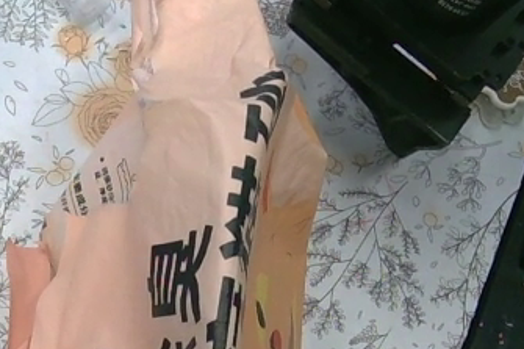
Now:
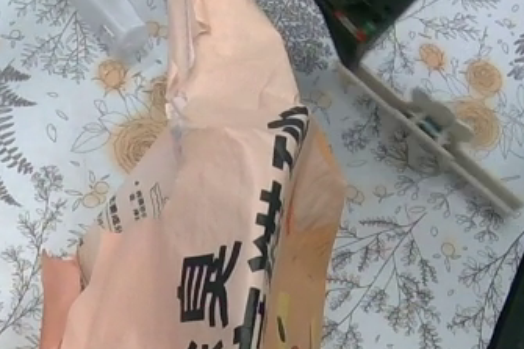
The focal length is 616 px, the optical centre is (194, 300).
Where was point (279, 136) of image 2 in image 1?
[252, 106]
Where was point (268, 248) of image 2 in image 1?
[242, 231]
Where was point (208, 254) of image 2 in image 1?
[178, 241]
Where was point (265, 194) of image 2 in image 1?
[237, 172]
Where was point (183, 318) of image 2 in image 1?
[155, 313]
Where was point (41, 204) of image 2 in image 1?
[2, 183]
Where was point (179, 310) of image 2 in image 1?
[150, 304]
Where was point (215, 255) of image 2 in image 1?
[184, 242]
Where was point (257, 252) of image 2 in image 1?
[230, 237]
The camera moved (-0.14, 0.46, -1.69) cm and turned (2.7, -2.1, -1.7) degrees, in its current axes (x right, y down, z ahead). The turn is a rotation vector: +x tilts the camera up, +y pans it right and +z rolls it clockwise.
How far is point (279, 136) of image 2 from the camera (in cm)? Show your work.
Match in image 1: (252, 106)
Lens distortion: small
With the camera's turn undone = (252, 106) rotated by (-2.7, 2.1, 1.7) degrees = (279, 139)
Shift in y = 139 − 136 = 3 px, too small to triangulate
Estimated depth ≈ 16.9 cm
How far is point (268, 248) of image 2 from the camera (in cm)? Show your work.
Match in image 1: (242, 231)
Lens distortion: small
With the camera's turn undone = (242, 231) rotated by (-2.7, 2.1, 1.7) degrees = (266, 262)
Shift in y = 262 − 248 = 14 px
Pixels from centre = 262 − 300 = -38 px
Depth = (focal length × move down − pixels from centre × move ahead) ÷ shift = (616 × 0.46 − (-38) × (-1.69)) ÷ 14 = (283.36 − 64.22) ÷ 14 = 219.14 ÷ 14 = 15.7 cm
